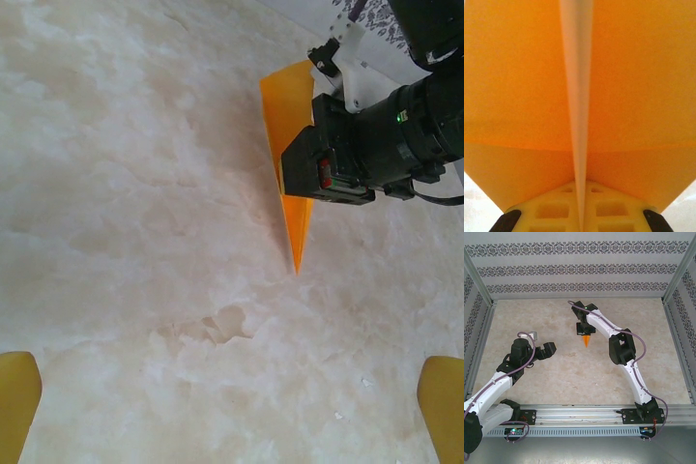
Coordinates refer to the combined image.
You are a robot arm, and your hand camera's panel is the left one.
Q1. Advance the TCP 10 cm along its approach direction: would it remain short of the paper plane at pixel (x=298, y=228)?
A1. yes

Q2. What lateral offset do the fingertips have to make up to be aligned with the paper plane at pixel (x=298, y=228), in cm?
A2. right: 6.3 cm

